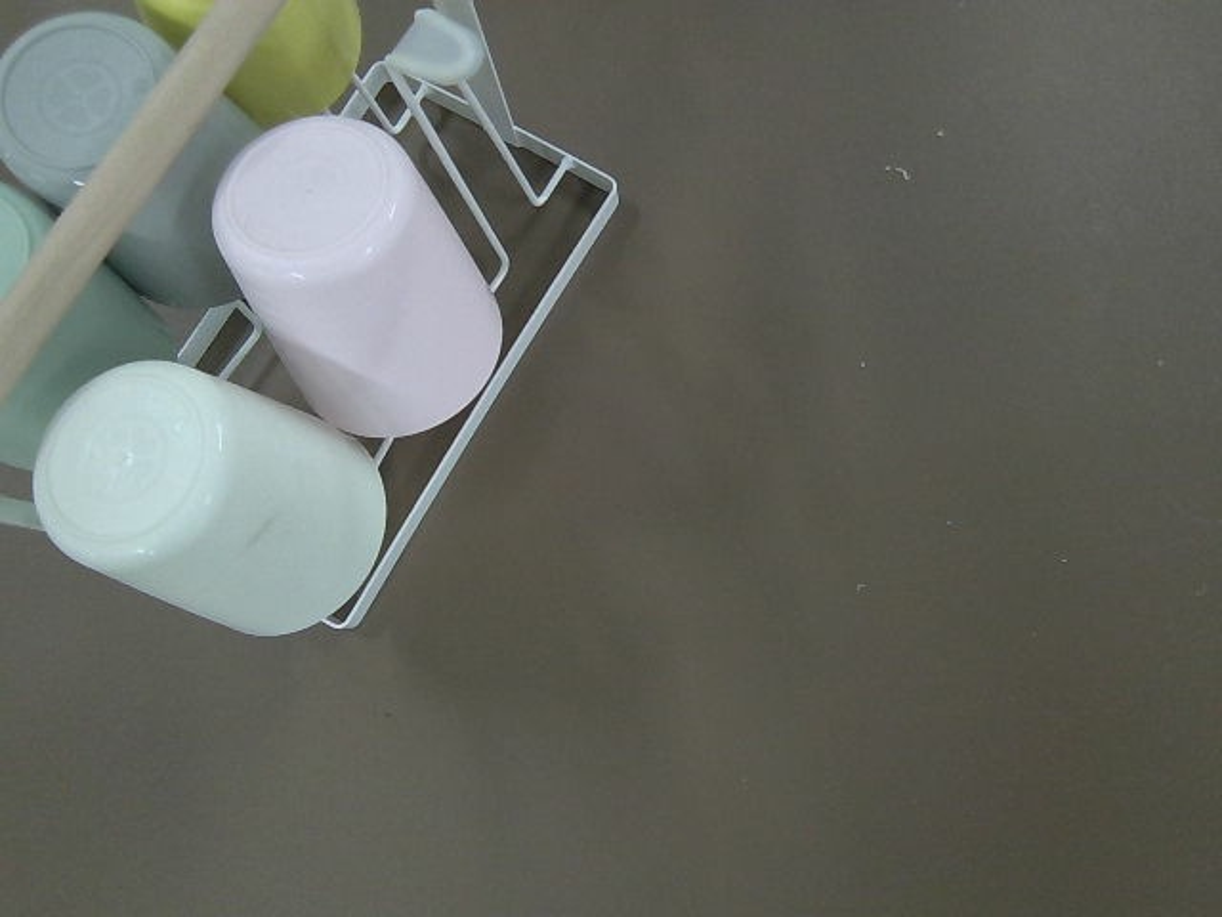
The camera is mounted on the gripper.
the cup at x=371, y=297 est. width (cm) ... 6.1
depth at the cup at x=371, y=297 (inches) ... 9.7
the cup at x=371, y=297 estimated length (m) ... 0.100
